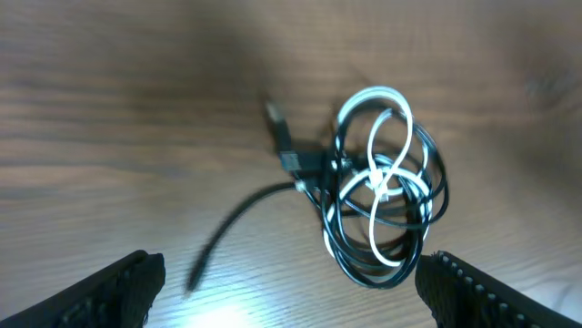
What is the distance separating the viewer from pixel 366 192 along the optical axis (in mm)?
252

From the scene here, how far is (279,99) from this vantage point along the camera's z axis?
23.3 centimetres

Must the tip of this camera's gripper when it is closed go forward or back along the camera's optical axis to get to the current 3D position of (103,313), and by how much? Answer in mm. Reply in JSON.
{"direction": "back", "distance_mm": 22}

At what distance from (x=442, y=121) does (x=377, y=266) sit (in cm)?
15.2

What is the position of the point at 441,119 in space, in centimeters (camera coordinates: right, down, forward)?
(14.4, -4.3, 28.6)

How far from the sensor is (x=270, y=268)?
0.722 feet

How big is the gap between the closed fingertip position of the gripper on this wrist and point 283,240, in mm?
132

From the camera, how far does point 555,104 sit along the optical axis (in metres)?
0.346

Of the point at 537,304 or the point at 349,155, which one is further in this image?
the point at 349,155

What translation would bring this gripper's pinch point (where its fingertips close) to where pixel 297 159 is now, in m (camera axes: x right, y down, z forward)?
(0.004, -0.037, 0.125)

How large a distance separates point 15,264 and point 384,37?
319 millimetres

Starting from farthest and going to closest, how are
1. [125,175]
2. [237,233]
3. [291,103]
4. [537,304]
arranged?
[291,103]
[237,233]
[125,175]
[537,304]

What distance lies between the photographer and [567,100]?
35.5cm

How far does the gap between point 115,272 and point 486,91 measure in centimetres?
35.8

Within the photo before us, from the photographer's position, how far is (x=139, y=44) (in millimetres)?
203

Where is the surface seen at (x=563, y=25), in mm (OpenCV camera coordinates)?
(335, -172, 365)

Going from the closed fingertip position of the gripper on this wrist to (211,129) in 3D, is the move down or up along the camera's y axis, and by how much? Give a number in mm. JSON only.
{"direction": "up", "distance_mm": 59}

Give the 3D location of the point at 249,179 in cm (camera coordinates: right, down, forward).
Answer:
(-3.3, 1.1, 22.1)

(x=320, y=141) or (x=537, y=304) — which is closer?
(x=537, y=304)

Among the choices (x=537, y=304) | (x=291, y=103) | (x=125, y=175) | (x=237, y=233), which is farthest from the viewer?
(x=291, y=103)

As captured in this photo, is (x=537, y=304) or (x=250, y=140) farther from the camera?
(x=250, y=140)

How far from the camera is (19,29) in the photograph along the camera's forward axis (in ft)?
0.597

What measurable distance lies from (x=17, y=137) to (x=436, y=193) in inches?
12.10

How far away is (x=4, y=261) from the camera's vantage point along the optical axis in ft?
0.558

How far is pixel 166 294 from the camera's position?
0.195 metres

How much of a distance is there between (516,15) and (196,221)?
1.344 ft

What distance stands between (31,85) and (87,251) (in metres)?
0.109
